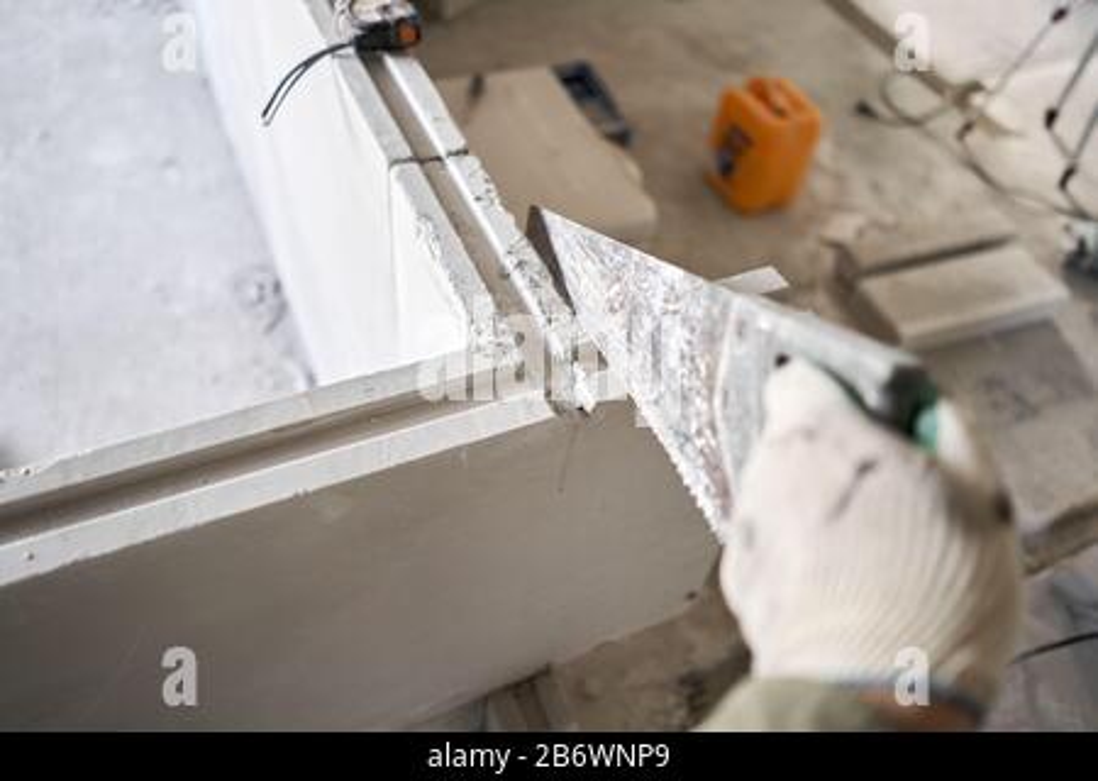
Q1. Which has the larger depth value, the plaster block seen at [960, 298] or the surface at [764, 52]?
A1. the surface at [764, 52]

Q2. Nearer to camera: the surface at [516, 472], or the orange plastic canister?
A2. the surface at [516, 472]

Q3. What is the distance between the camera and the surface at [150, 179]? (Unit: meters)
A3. 2.21 m

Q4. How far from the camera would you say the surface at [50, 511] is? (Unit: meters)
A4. 1.13 m

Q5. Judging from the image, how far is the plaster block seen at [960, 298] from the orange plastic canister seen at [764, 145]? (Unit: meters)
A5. 0.43 m

